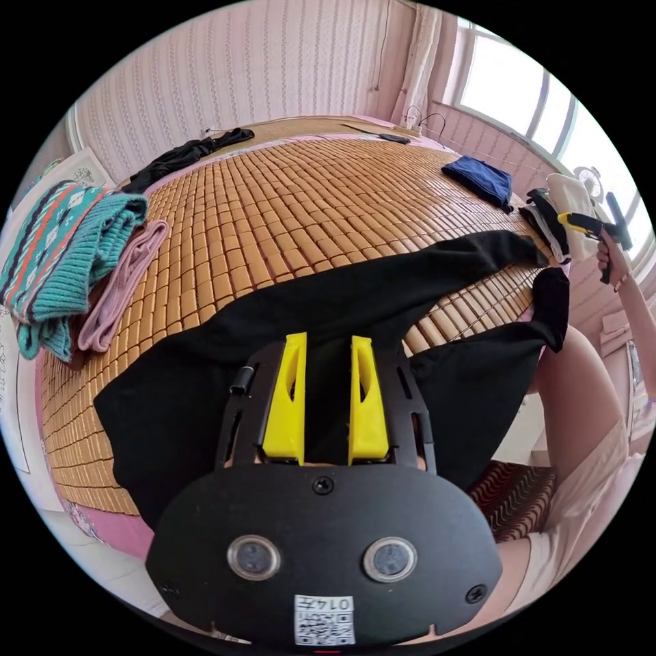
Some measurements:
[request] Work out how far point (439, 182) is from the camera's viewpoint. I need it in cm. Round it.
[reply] 48 centimetres.
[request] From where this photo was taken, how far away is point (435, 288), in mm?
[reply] It's 262 millimetres away.
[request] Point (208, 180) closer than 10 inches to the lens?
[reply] no
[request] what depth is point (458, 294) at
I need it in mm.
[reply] Depth: 274 millimetres.
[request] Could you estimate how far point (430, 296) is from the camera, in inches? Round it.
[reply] Depth: 10 inches.
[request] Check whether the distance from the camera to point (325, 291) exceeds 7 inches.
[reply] yes
